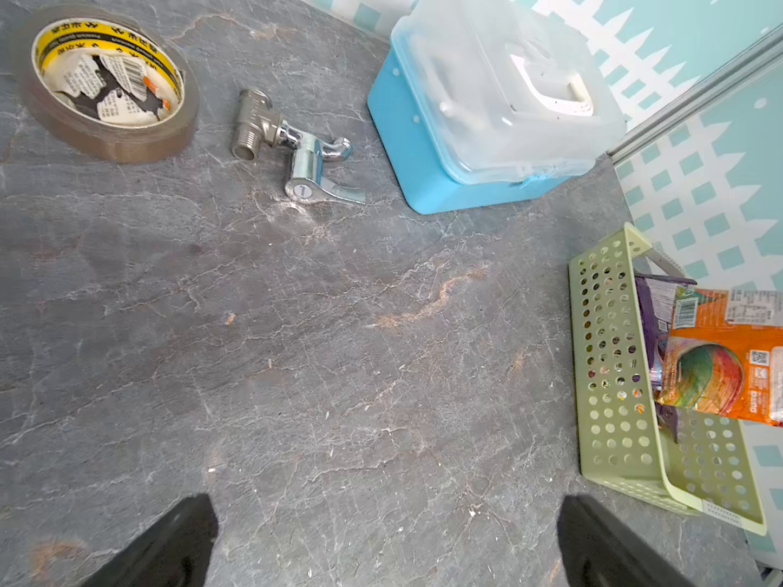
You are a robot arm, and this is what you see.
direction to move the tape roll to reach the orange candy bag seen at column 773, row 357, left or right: right
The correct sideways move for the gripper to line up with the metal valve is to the left.
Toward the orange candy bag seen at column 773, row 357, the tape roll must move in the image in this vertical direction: down.
